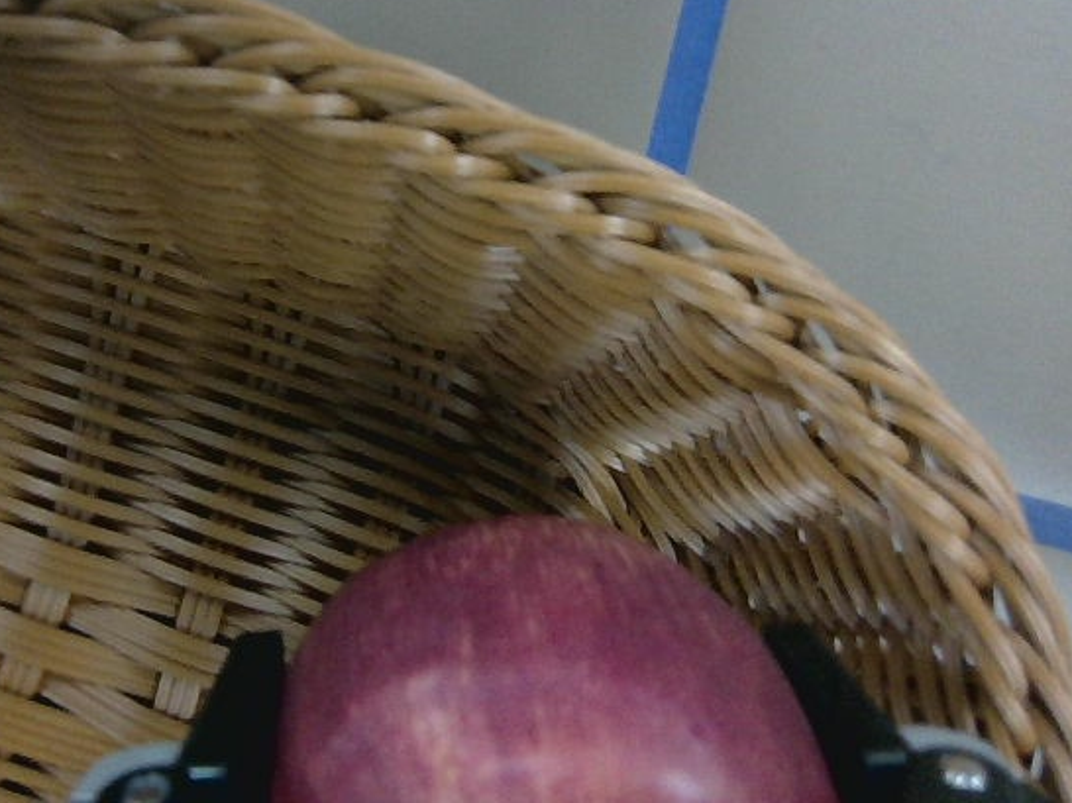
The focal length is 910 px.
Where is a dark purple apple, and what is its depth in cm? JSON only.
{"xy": [523, 656], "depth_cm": 11.3}
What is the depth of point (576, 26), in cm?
20.8
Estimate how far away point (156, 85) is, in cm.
13.7
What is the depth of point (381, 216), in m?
0.155
